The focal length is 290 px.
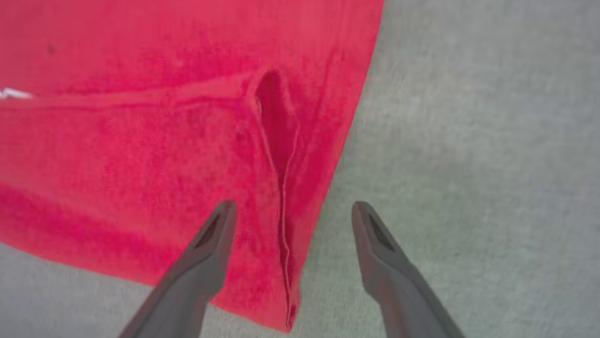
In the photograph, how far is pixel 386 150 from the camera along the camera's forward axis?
0.137 m

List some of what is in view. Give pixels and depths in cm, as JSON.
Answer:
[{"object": "garment", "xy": [117, 153], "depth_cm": 14.4}]

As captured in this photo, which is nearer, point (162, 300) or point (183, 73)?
point (162, 300)

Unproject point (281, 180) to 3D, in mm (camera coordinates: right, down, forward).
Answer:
(-8, 5, 135)

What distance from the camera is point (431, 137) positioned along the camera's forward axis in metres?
0.135

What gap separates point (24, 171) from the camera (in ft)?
0.480

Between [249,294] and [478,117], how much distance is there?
5.28 inches

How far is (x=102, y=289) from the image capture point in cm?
15.5

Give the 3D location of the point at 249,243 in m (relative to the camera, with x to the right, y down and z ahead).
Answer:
(-0.024, 0.036, 0.143)

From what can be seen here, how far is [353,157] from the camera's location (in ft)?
0.453

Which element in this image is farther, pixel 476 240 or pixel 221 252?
pixel 476 240

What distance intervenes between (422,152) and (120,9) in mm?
159

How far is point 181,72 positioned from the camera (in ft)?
0.453

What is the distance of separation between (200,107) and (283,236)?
72mm

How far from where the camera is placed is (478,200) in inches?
5.33

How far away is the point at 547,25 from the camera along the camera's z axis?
0.130 m

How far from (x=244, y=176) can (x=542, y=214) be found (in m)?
0.135

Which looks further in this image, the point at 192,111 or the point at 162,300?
the point at 192,111
